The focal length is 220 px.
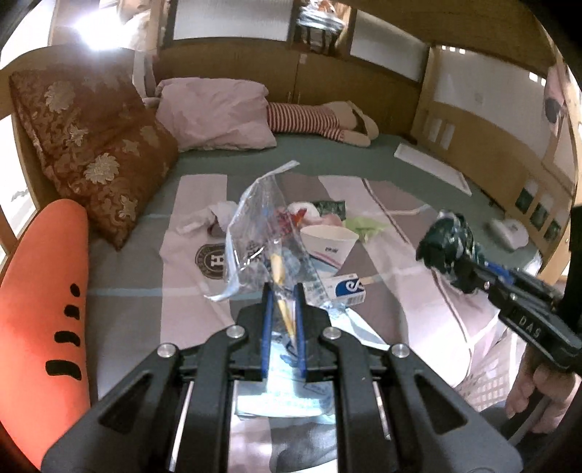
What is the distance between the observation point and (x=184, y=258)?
359mm

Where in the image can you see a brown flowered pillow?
(95, 153)

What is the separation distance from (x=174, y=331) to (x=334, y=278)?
25.8 cm

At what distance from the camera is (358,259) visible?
42.2 centimetres

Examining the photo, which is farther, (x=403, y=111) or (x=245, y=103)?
(x=403, y=111)

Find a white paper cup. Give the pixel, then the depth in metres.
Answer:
[329, 242], 0.333 metres

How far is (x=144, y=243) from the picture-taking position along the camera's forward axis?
37.3cm

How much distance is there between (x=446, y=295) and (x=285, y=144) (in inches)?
30.99

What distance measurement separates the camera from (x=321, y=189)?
61.2 centimetres

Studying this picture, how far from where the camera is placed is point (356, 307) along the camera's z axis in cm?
33.7

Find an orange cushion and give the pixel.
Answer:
[40,291]

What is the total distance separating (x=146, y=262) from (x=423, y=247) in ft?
1.322

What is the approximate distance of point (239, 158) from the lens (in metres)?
0.709

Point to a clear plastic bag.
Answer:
[255, 237]

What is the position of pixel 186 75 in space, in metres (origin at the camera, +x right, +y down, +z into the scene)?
(-0.546, -0.912, 0.946)

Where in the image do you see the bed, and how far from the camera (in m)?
[120,277], 0.308 m

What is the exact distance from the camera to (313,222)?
1.199ft

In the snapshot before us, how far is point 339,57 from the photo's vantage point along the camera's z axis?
1.126 metres

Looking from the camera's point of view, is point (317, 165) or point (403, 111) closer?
point (317, 165)

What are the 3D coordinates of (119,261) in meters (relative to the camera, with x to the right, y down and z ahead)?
(-0.301, 0.049, 0.331)

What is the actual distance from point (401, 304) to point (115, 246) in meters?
0.538
